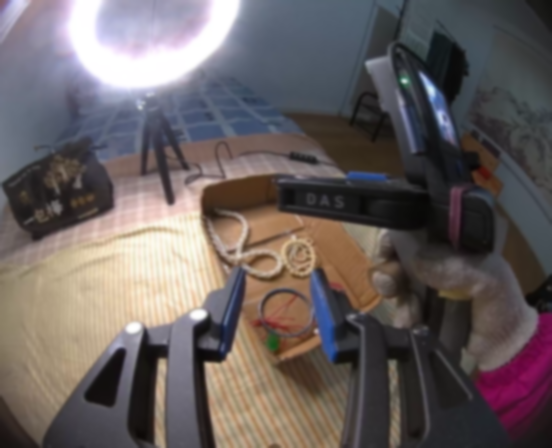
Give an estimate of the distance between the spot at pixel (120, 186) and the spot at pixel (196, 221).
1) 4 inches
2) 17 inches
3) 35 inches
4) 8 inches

4

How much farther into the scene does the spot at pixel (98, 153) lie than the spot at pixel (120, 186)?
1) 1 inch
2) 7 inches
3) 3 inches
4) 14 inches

3

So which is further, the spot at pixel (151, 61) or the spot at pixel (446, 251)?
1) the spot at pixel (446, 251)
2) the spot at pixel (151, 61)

2

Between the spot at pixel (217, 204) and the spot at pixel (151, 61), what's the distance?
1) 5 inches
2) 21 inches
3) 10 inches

3

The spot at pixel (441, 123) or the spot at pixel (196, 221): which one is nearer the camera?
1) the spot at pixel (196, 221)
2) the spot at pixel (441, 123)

2

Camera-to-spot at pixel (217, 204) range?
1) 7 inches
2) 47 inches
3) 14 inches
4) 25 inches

3

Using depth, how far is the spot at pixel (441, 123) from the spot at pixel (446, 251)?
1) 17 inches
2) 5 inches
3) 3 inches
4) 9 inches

3

